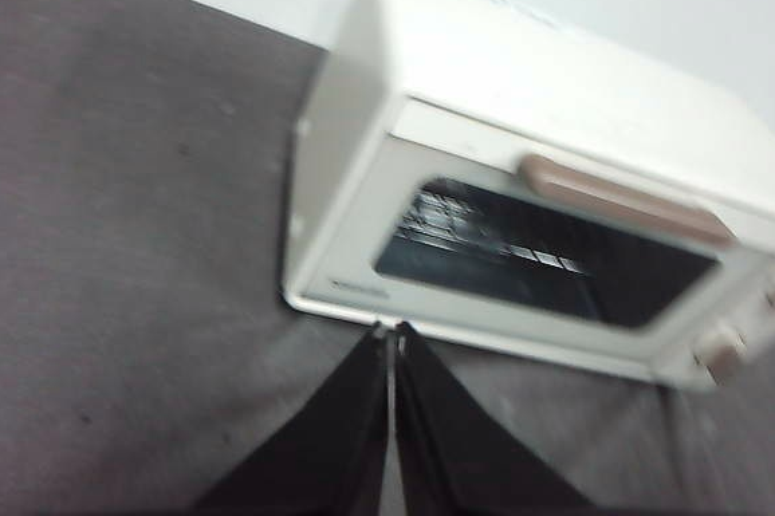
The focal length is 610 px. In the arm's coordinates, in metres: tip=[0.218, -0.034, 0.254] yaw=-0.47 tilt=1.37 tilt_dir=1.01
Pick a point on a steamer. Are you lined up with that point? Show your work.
Steamer: pixel (545, 168)
Spot straight below the gripper: below the image
Offset right in the image: about 0.100 m
Offset up in the image: about 0.185 m
Image right, in the arm's axes = (cos(yaw), sin(yaw)) = (cos(-0.47), sin(-0.47)) = (0.892, -0.453)
Image up, in the arm's axes = (-sin(yaw), cos(yaw)) = (0.453, 0.892)
Move = offset right * image right + offset up * image up = 0.100 * (0.892, -0.453) + 0.185 * (0.453, 0.892) = (0.173, 0.120) m
Target = tip + move = (0.218, -0.034) + (0.173, 0.120) = (0.391, 0.086) m
Distance to move = sqrt(0.173^2 + 0.120^2) = 0.211 m
Lined up (within 0.02 m)? 0.211 >= 0.02, so no
